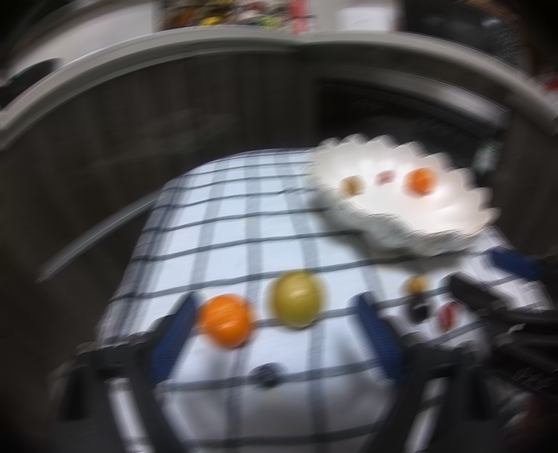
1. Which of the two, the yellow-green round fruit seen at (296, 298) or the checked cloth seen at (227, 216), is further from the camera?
the checked cloth
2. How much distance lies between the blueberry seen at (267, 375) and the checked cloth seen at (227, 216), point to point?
21.5 cm
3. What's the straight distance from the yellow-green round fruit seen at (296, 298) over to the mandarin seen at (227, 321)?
5.5 cm
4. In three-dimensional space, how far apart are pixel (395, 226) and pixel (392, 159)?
25.7 cm
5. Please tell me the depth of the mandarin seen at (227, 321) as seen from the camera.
14.8 cm
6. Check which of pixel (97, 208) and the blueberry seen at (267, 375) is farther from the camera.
pixel (97, 208)
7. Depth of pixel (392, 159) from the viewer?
34.7 cm
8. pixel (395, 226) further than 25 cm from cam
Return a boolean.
false
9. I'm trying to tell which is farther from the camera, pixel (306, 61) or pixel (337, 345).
pixel (306, 61)
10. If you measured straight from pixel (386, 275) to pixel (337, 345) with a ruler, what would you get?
9.9 cm
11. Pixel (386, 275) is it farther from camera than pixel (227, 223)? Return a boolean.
false
